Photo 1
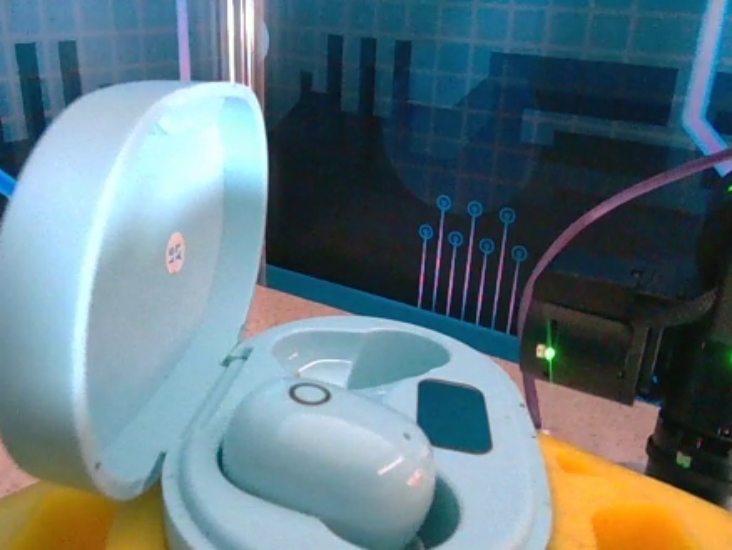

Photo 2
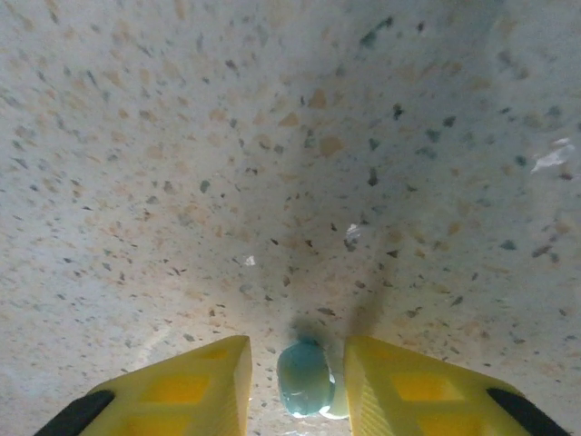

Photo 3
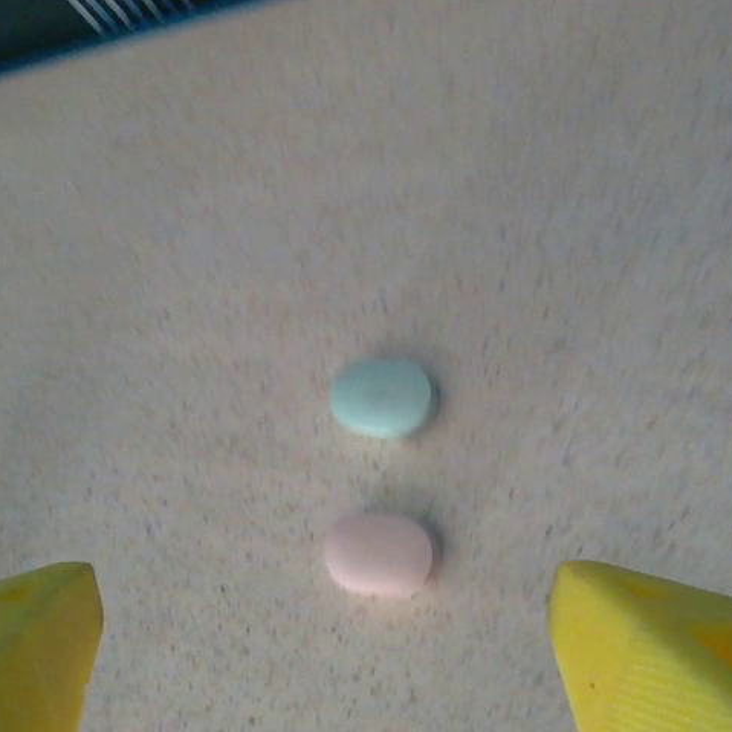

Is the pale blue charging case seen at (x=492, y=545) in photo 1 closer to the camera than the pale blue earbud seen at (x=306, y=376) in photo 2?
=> Yes
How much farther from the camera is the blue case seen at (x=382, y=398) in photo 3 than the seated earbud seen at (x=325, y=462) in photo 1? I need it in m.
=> 0.27
